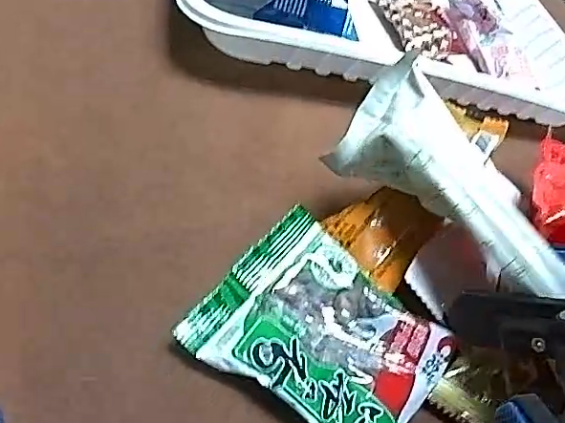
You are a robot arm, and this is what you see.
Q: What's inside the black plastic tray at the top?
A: The tray's white; it holds wrapped packets.
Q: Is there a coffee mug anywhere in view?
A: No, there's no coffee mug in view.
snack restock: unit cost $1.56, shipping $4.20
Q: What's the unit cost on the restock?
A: $1.56
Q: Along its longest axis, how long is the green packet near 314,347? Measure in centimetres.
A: Looks like 8.6 centimetres.
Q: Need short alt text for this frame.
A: Assorted wrapped snacks on a brown surface
